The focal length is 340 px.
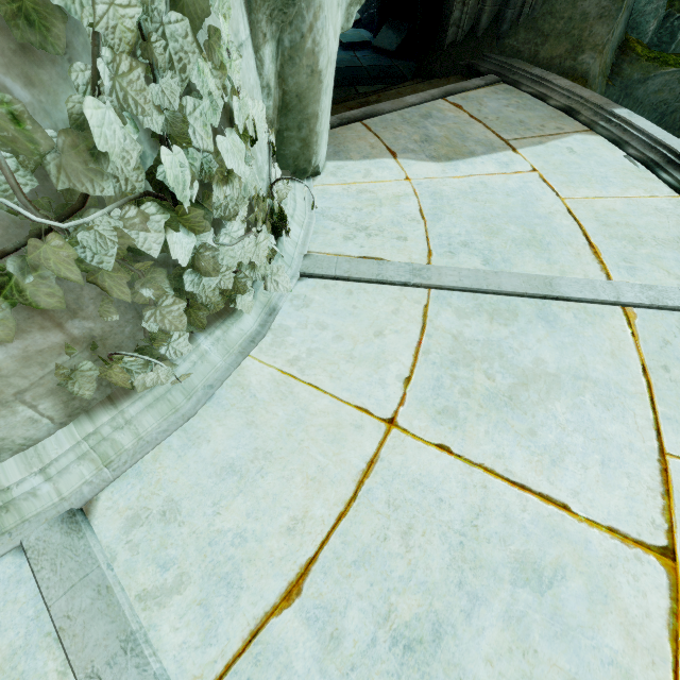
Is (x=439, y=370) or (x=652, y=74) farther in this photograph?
(x=652, y=74)

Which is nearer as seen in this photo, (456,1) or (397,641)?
(397,641)

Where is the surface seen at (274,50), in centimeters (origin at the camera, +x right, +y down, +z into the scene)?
(-43, -189, 222)

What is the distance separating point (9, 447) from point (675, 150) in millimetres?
6063

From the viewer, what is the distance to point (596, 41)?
4.89 meters

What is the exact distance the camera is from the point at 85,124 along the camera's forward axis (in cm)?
104

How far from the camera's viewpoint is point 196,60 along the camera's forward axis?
1228 millimetres

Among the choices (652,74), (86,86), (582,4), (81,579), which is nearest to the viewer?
(86,86)

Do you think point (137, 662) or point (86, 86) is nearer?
point (86, 86)

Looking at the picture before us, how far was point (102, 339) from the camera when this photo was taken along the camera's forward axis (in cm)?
160

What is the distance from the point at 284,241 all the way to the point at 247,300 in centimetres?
69

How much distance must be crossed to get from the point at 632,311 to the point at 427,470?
6.69 feet

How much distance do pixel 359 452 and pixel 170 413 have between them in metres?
1.06

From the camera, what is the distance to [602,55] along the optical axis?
496 cm

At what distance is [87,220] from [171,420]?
3.70 ft

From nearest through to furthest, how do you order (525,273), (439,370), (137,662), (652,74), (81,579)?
(137,662)
(81,579)
(439,370)
(525,273)
(652,74)

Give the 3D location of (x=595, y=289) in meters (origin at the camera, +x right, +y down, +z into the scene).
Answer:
(1.93, -0.38, 2.57)

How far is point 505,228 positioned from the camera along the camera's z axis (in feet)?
9.99

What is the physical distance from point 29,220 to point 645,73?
7811mm

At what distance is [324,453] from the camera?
6.03 feet

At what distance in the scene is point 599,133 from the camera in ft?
13.8

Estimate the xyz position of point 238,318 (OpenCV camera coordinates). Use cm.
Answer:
(-65, -14, 219)

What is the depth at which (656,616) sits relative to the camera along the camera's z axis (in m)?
1.47
